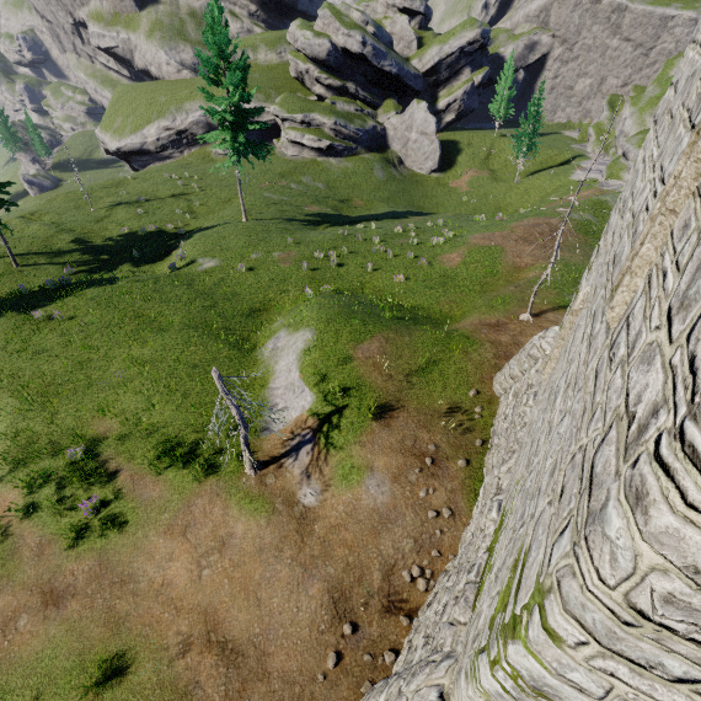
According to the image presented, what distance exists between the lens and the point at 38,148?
68636 millimetres

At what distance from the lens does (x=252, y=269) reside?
2627cm

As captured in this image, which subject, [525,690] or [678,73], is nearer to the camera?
[525,690]

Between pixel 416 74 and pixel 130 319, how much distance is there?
57042 millimetres

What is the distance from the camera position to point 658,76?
52.0 metres

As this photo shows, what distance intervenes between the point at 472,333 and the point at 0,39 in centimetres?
11731

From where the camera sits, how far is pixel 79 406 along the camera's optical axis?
657 inches

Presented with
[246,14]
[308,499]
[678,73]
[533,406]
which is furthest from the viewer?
[246,14]

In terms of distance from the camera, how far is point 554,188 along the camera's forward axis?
4596cm

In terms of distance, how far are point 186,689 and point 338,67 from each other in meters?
64.9

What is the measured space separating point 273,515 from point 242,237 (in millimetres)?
23944

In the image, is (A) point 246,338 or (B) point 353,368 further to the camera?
(A) point 246,338

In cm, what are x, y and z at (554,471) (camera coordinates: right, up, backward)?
(254, -152, -487)

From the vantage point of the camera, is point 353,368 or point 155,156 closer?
point 353,368

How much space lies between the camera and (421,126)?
5575cm

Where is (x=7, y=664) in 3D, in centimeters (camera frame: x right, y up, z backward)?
(-927, -851, -1034)

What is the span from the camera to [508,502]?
26.3ft

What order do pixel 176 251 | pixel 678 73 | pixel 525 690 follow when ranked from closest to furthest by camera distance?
pixel 525 690
pixel 678 73
pixel 176 251

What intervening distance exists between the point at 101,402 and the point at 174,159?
52.3 meters

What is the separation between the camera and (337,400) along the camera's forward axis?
562 inches

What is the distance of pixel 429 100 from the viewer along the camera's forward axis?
62.0 meters

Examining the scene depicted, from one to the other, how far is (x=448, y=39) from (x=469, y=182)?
69.0 feet

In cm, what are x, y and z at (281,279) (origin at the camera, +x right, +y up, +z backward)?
(-426, 429, -2426)
